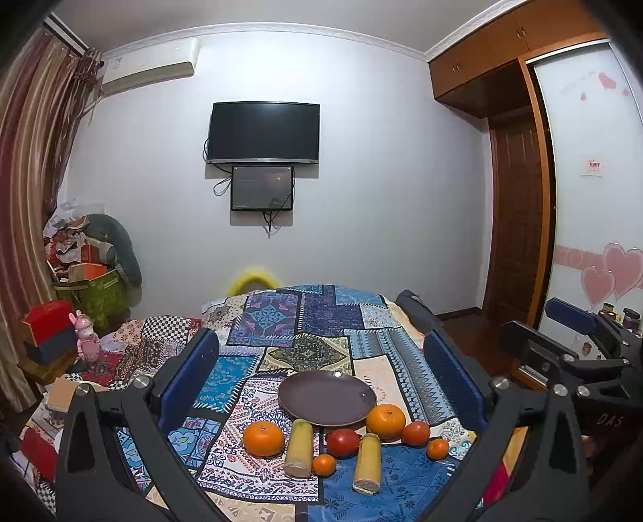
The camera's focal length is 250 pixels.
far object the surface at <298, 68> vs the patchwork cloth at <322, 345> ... The surface at <298, 68>
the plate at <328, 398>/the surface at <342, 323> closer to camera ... The plate at <328, 398>
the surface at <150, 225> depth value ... 1.4 meters
